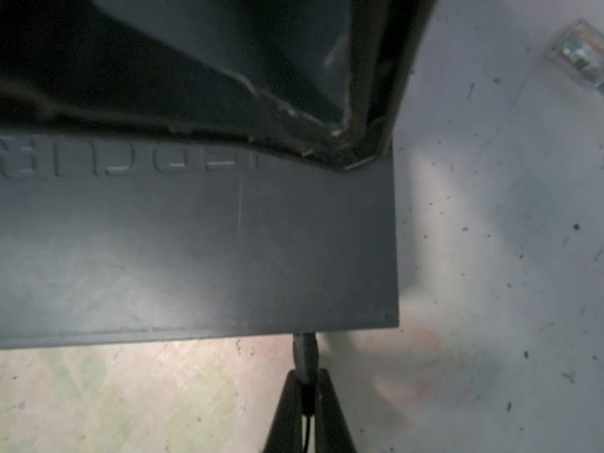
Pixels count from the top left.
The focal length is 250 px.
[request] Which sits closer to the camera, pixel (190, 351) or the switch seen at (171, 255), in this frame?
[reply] the switch seen at (171, 255)
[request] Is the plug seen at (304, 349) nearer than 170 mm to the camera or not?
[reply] yes
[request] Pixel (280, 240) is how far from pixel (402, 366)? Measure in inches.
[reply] approx. 2.8 in
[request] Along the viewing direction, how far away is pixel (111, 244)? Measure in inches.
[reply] approx. 3.1 in
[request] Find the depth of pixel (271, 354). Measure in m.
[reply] approx. 0.101 m
